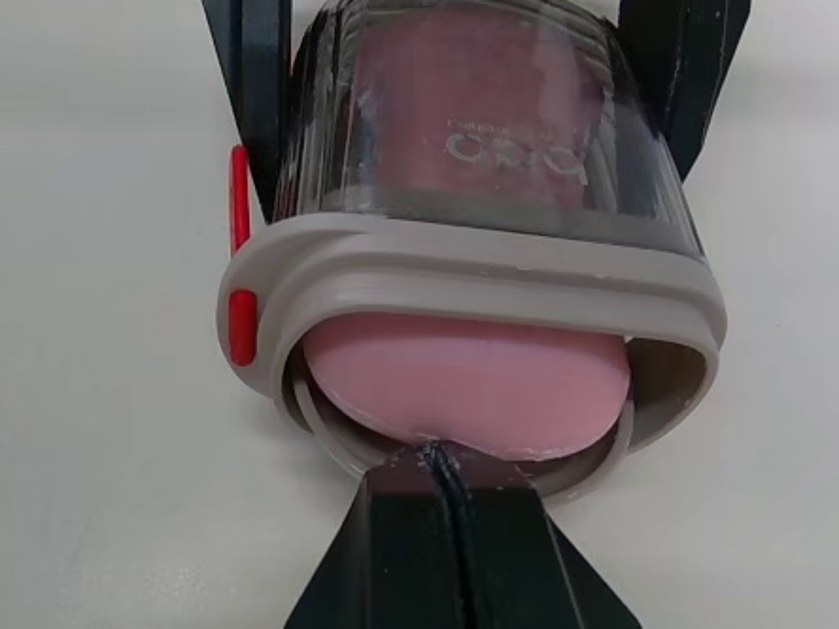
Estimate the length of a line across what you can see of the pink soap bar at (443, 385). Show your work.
Real size ≈ 4.5 cm
Endpoints: (311, 373), (622, 402)
Size in pixels = √((622 - 311)² + (402 - 373)²) = 312 px
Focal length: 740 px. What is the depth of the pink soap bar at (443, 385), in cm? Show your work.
Depth = focal length × real size / size in pixels = 740 × 4.5 / 312 = 10.7 cm
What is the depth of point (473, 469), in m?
0.080
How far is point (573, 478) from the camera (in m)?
0.116
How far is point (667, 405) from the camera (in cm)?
11.8
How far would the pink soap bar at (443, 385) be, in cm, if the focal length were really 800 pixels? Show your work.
Depth = focal length × real size / size in pixels = 800 × 4.5 / 312 = 11.5 cm
